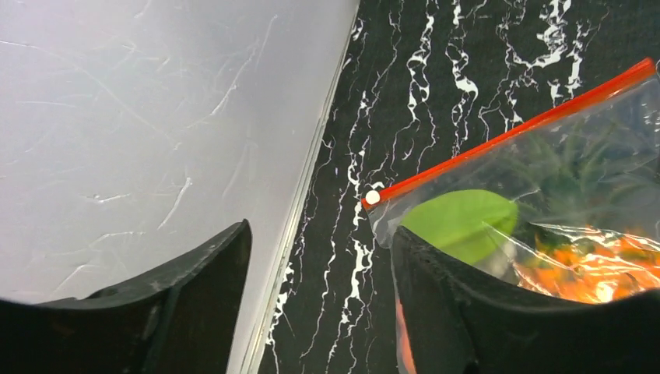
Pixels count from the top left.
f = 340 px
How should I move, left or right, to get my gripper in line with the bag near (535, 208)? Right.
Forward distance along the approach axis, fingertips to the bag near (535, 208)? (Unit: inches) Approximately 3.2 in.
